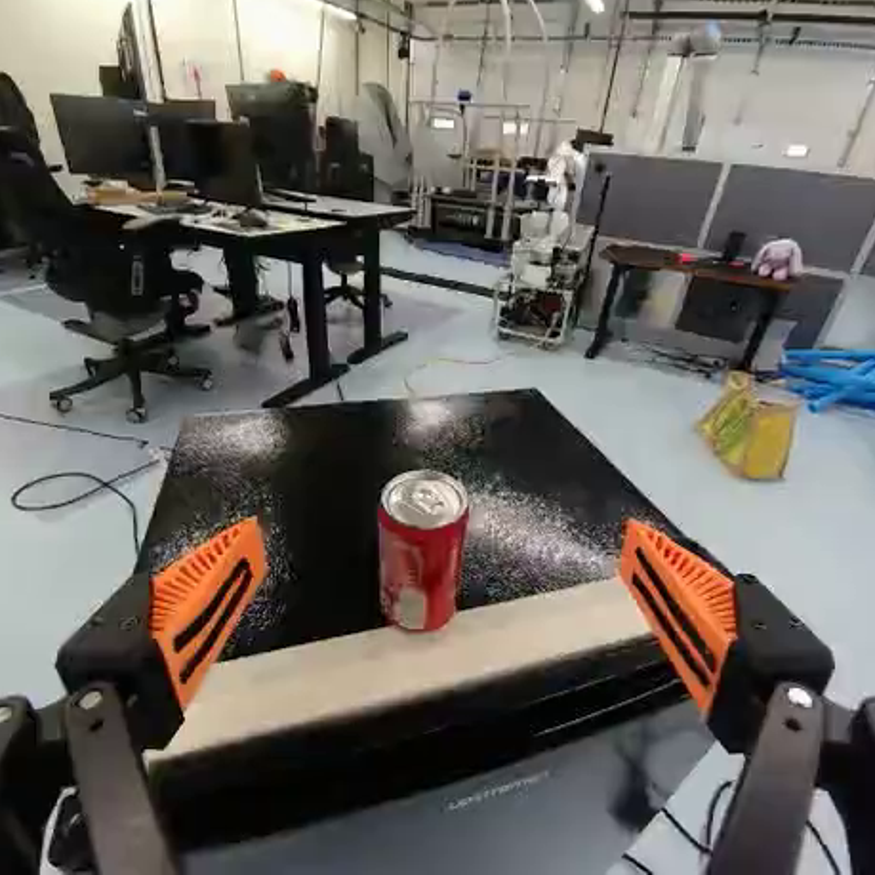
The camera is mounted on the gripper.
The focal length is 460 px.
The creased yellow bag near (752, 429) would end up on which side, left or right, if the picture were turned through 360°?
right
With a barrier placed midway between the glossy red cylindrical drink can near (424, 557) and the soft-looking plush toy near (776, 258), which side of it in the image, right or left, would the arm reach to grab the soft-looking plush toy near (776, 258)?
right
Viewed upside down, would the glossy red cylindrical drink can near (424, 557) look higher in the photo than the soft-looking plush toy near (776, 258)?
yes
If the soft-looking plush toy near (776, 258) were pushed straight away from the glossy red cylindrical drink can near (424, 557), which way would it move from the camera's view, right or left?
right
Placing a thin print of this photo face up on a lightbox and looking down, which side would the creased yellow bag near (752, 429) appear on: right or left?
right
If this photo were turned upside down, which would then appear higher in it: the soft-looking plush toy near (776, 258) or the glossy red cylindrical drink can near (424, 557)?
the glossy red cylindrical drink can
